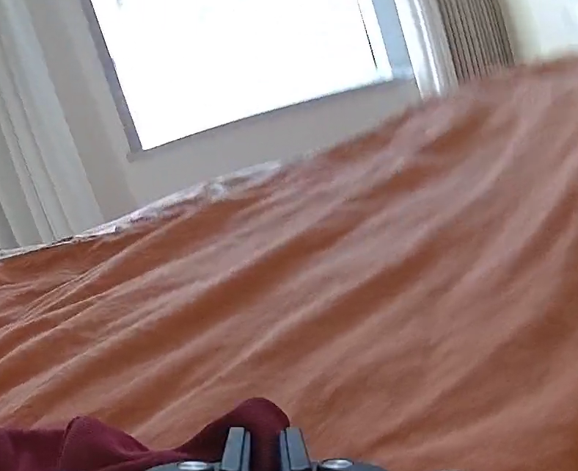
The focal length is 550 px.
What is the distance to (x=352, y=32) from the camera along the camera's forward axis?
300.2 cm

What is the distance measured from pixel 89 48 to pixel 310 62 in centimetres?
123.6

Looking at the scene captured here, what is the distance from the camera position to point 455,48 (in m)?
2.307

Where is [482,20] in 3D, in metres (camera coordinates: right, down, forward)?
(0.889, -1.011, 2.280)

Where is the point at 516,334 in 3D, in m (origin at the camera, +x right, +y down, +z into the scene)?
(0.101, 0.041, 0.224)

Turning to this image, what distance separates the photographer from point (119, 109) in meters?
2.404

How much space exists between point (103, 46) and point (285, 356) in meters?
2.407

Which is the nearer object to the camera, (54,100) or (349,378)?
(349,378)

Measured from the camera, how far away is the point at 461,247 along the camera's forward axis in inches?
12.80

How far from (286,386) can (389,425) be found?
6.5 centimetres

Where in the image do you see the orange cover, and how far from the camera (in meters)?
(478, 278), 0.282 meters

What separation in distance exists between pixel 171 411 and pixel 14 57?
2.451m

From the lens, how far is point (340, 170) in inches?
22.59

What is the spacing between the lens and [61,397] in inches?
11.43

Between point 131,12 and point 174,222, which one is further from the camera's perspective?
point 131,12

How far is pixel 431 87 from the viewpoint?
239.7cm

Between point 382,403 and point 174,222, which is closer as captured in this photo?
point 382,403

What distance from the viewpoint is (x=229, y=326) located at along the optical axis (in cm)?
32.8
